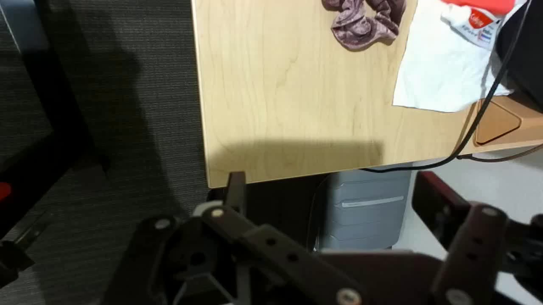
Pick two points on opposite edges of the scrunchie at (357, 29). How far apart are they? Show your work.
Actual size ≈ 7.6 cm
Opposite edges: (331, 25), (398, 25)
Size in the image = 398 − 331 = 67 px
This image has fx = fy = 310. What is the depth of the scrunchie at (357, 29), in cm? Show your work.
Distance from the camera = focal length × actual size / size in the image = 310 × 7.6 / 67 = 35.2 cm
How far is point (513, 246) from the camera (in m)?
0.11
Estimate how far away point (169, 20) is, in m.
0.98
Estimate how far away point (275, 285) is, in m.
0.08
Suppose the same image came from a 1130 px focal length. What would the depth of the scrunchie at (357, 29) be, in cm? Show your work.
Distance from the camera = focal length × actual size / size in the image = 1130 × 7.6 / 67 = 128.2 cm
